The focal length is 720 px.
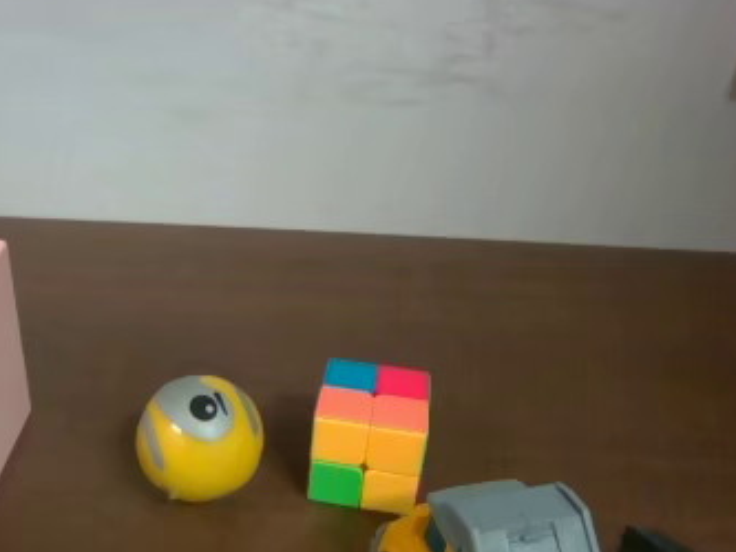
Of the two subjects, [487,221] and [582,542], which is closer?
[582,542]

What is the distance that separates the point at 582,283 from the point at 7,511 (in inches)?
17.38

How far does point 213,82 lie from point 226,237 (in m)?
0.125

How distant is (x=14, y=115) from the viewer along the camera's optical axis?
0.554 m

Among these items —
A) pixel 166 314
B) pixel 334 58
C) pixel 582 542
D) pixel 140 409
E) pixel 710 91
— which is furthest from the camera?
pixel 710 91

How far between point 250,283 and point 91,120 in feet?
0.645

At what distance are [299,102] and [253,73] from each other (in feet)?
0.141

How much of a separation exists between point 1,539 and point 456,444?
0.757ft

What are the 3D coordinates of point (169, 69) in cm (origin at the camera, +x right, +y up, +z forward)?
(-15.6, 16.3, 55.3)

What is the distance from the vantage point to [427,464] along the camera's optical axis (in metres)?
0.371

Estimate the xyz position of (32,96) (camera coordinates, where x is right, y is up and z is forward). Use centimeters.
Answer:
(-27.1, 14.8, 54.9)

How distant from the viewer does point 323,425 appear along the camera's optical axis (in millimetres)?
316

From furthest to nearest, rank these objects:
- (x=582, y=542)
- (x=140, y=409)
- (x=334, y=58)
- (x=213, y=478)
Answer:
1. (x=334, y=58)
2. (x=140, y=409)
3. (x=213, y=478)
4. (x=582, y=542)

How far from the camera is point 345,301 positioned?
0.516 metres

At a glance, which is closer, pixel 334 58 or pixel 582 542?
pixel 582 542

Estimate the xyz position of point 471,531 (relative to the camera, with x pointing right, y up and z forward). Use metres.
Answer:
(0.031, -0.079, 0.229)

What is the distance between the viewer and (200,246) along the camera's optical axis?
0.575 m

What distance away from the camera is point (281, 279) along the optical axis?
1.763 feet

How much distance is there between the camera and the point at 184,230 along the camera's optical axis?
23.59 inches

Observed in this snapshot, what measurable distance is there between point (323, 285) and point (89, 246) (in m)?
0.194

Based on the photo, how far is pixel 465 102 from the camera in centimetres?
59.1

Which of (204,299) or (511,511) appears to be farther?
(204,299)

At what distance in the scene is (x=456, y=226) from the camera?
0.638m
